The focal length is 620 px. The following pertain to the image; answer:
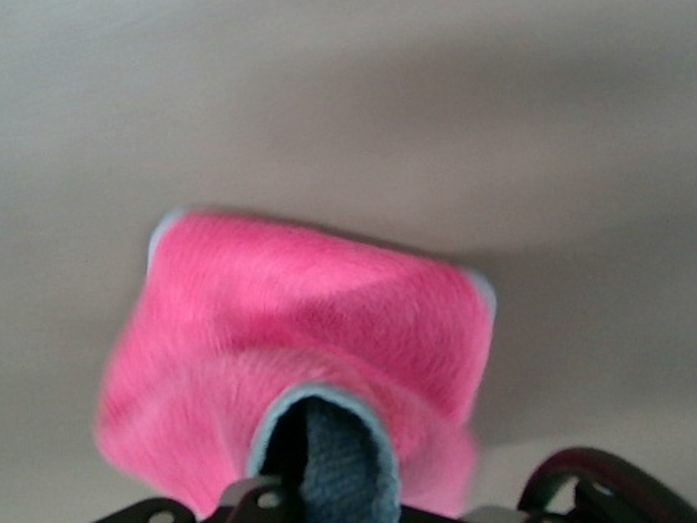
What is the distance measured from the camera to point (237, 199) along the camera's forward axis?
20.6cm

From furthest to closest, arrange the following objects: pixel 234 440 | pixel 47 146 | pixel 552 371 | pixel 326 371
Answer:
pixel 552 371 → pixel 47 146 → pixel 234 440 → pixel 326 371

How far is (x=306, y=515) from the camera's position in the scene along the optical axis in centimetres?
12.2

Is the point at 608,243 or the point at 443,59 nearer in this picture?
the point at 443,59

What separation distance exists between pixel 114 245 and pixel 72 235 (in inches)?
0.56

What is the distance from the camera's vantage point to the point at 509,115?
19.4 centimetres

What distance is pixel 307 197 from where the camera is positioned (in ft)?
0.67

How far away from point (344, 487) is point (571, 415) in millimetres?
142

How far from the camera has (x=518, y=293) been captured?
0.22m

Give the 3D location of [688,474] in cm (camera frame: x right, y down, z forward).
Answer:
(13.6, 8.5, 24.7)

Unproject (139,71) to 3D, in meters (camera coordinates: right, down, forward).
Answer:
(-0.065, -0.059, 0.191)

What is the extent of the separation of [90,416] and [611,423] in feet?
0.66

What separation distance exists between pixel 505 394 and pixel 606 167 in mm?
91

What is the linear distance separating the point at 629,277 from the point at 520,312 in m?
0.04

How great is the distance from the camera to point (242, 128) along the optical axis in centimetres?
19.7

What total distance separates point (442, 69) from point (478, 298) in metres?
0.08

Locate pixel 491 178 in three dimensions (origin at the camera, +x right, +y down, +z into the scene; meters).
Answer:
(0.047, -0.028, 0.202)

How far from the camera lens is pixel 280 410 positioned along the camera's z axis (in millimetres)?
147

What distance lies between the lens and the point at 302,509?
123 mm

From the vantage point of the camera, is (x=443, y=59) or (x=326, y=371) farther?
(x=443, y=59)

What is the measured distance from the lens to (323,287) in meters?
0.20

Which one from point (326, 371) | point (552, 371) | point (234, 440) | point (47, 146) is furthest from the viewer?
point (552, 371)

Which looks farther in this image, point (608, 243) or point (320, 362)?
point (608, 243)
